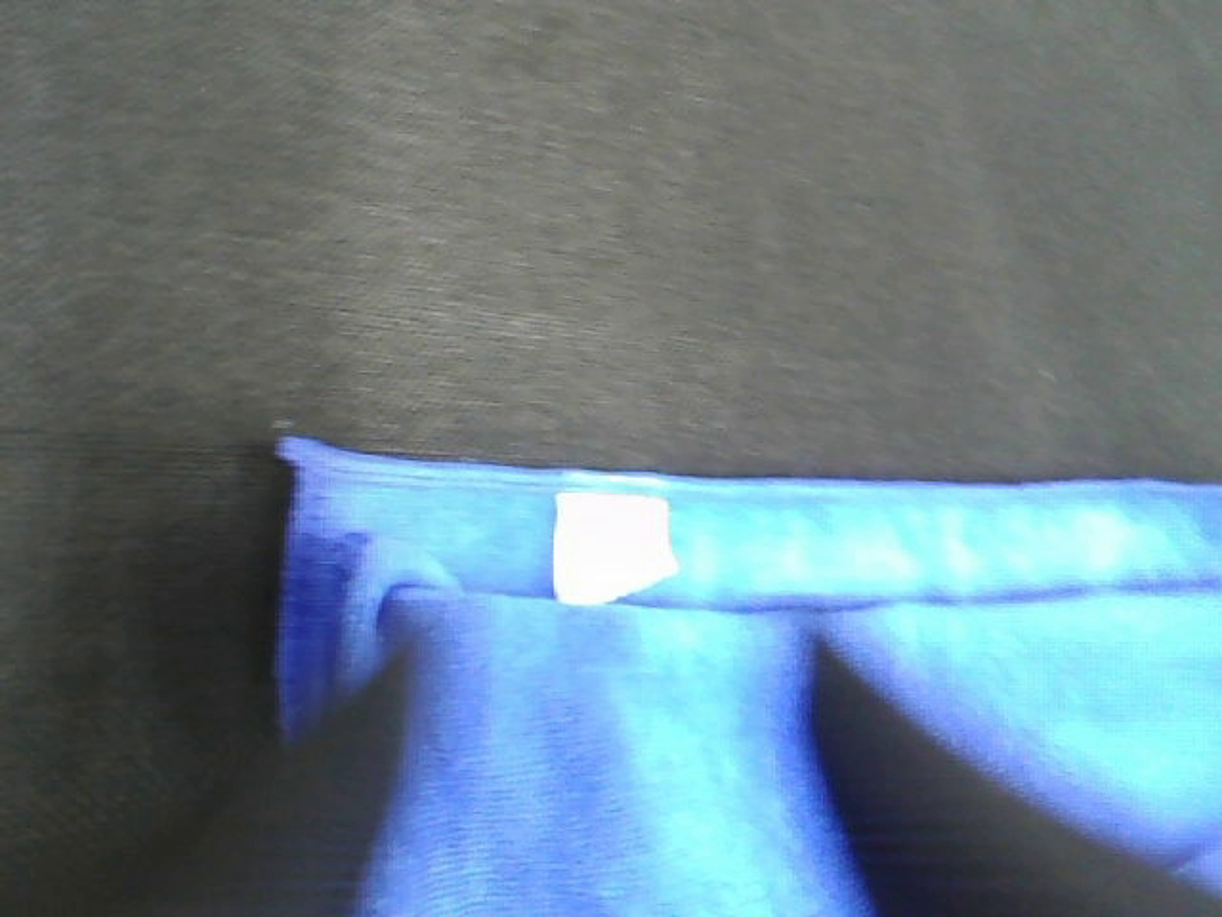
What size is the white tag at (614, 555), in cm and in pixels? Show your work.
Physical size ≈ 2.2 cm
Endpoints: (614, 495), (614, 598)
Size in the image = 598 - 495 = 103 px
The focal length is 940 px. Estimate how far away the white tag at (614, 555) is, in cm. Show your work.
Distance = focal length · physical size / size in the image = 940 · 2.2 / 103 = 20.1 cm
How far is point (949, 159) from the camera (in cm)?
31.3
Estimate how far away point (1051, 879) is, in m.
0.06
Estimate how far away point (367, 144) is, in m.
0.20
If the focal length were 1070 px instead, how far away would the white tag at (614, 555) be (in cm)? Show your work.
Distance = focal length · physical size / size in the image = 1070 · 2.2 / 103 = 22.9 cm
